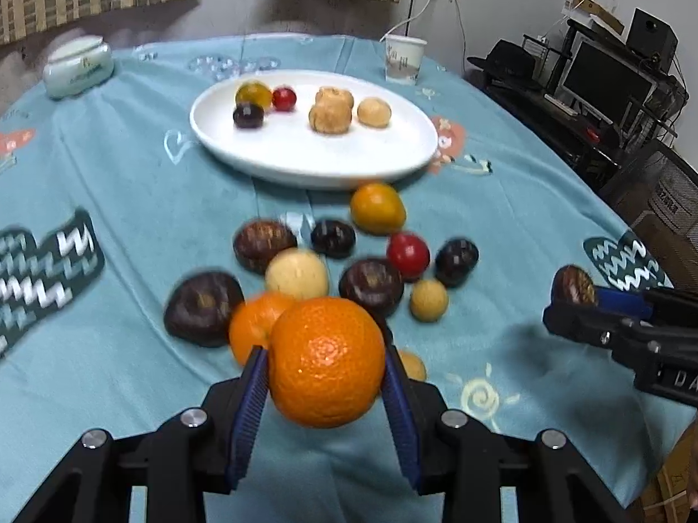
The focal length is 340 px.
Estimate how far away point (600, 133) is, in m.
0.77
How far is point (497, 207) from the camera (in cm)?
29.9
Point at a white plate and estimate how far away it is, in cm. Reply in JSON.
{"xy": [287, 152], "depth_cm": 31.0}
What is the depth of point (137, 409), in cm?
14.9
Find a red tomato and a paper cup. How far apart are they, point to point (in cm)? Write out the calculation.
Red tomato: at (407, 250), depth: about 21.9 cm
Paper cup: at (404, 52), depth: about 45.8 cm
Difference in the image plane: about 33.9 cm
Depth difference = 45.8 - 21.9 = 23.9 cm
Total distance = sqrt(difference in the image plane^2 + depth difference^2) = sqrt(33.9^2 + 23.9^2) = 41.5 cm
